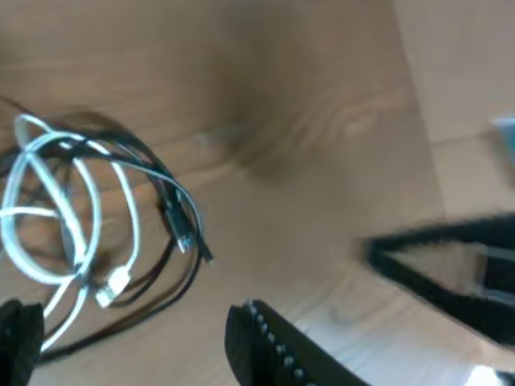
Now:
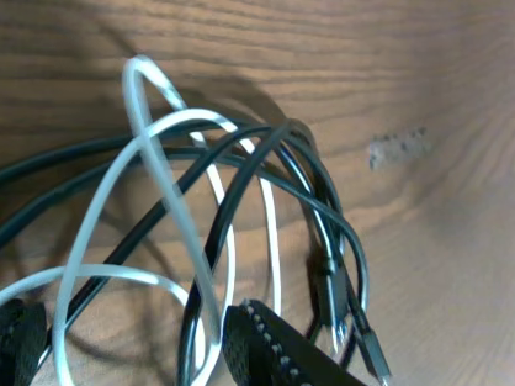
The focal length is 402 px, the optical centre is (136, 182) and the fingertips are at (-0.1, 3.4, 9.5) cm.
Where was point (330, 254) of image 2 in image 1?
[165, 198]
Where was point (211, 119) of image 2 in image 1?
[72, 134]
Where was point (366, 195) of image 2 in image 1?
[196, 164]
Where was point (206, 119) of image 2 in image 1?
[69, 135]
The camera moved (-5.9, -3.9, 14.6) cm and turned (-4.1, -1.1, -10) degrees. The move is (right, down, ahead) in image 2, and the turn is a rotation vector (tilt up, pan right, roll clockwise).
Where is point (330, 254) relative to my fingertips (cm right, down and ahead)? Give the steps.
Match in image 1: (165, 198)
Lens distortion: small
Corrected for the turn = (165, 198) rotated by (4.1, 1.1, 10) degrees = (172, 175)
Disparity in x = 172 − 330 = -158 px
Pixels from centre = 172 − 136 = 36 px
Depth = (focal length × move right − pixels from centre × move ahead) ÷ disparity = (402 × (-5.9) − 36 × 14.6) ÷ (-158) = (-2371.8 − 525.6) ÷ (-158) = -2897.4 ÷ (-158) = 18.3 cm
Right of the camera = (x − centre x) × depth ÷ focal length = (330 − 136) × 18.3 ÷ 402 = 8.8 cm
Down from the camera = (y − centre y) × depth ÷ focal length = (254 − 182) × 18.3 ÷ 402 = 3.3 cm
Offset = (right, down, depth) − fingertips = (8.8, 3.3, 18.3) − (-0.1, 3.4, 9.5) = (8.9, -0.1, 8.8) cm
Between the fingers? no
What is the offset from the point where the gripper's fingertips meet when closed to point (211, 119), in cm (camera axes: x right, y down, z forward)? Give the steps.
Match in image 1: (72, 134)
Lens distortion: small
Corrected for the turn = (72, 134) rotated by (4.1, 1.1, 10) degrees = (91, 95)
Disparity in x = 91 − 211 = -120 px
Pixels from centre = 91 − 136 = -45 px
Depth = (focal length × move right − pixels from centre × move ahead) ÷ disparity = (402 × (-5.9) − (-45) × 14.6) ÷ (-120) = (-2371.8 − (-657)) ÷ (-120) = -1714.8 ÷ (-120) = 14.3 cm
Right of the camera = (x − centre x) × depth ÷ focal length = (211 − 136) × 14.3 ÷ 402 = 2.7 cm
Down from the camera = (y − centre y) × depth ÷ focal length = (119 − 182) × 14.3 ÷ 402 = -2.2 cm
Offset = (right, down, depth) − fingertips = (2.7, -2.2, 14.3) − (-0.1, 3.4, 9.5) = (2.8, -5.6, 4.8) cm
Between the fingers? no
